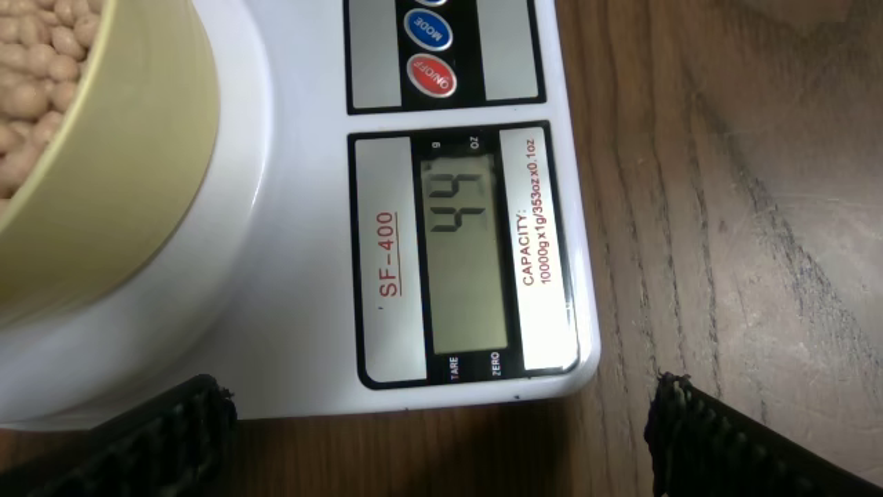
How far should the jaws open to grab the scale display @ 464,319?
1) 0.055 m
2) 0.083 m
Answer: 1) 0.055 m
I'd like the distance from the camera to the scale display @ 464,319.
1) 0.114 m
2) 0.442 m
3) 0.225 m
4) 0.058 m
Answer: 1) 0.114 m
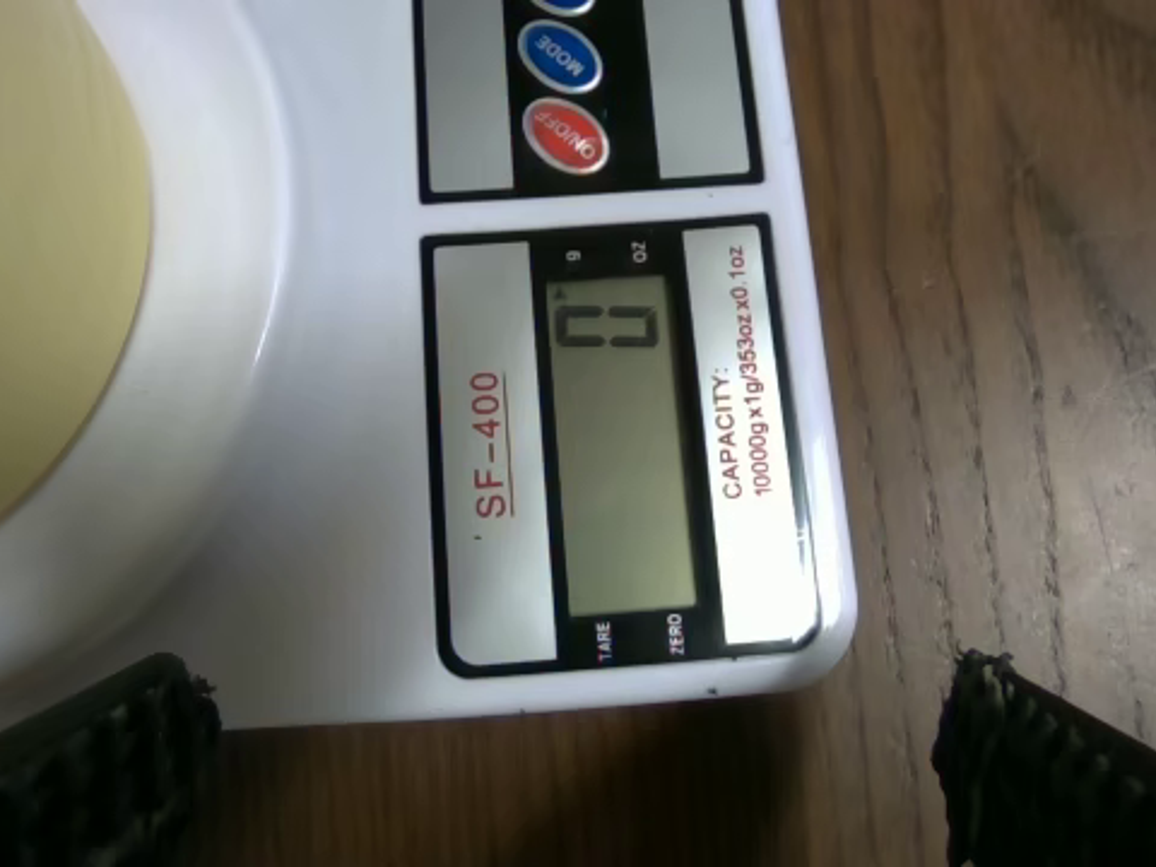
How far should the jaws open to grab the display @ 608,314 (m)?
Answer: 0.019 m.
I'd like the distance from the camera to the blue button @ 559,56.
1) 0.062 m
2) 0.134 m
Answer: 2) 0.134 m
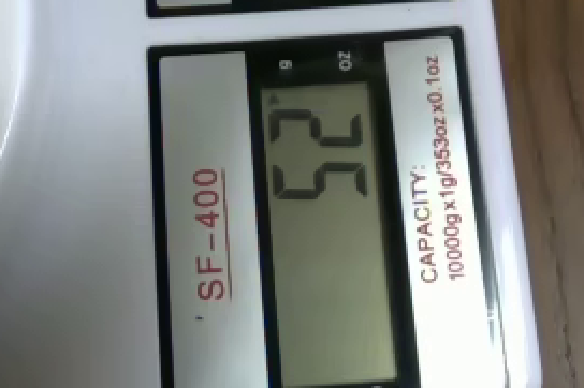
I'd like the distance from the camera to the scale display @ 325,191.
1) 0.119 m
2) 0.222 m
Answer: 1) 0.119 m
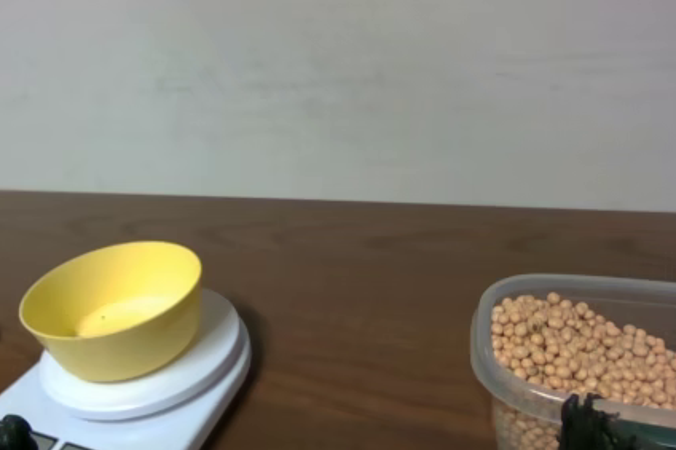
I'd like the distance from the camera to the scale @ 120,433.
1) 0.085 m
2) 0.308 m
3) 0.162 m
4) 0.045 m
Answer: 2) 0.308 m
